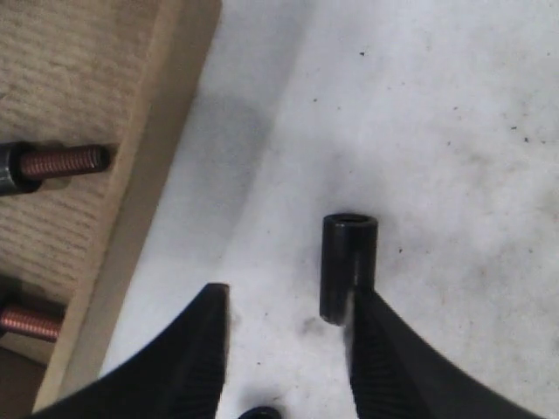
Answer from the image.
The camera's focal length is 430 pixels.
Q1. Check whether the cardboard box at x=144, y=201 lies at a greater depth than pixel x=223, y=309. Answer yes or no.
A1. Yes.

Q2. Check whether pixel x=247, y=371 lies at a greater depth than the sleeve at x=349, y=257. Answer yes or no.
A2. Yes.

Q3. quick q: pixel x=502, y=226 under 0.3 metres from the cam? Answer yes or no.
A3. Yes.

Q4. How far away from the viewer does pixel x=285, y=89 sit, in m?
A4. 0.141

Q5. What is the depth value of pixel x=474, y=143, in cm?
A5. 13.9

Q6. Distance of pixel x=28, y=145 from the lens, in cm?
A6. 14.6

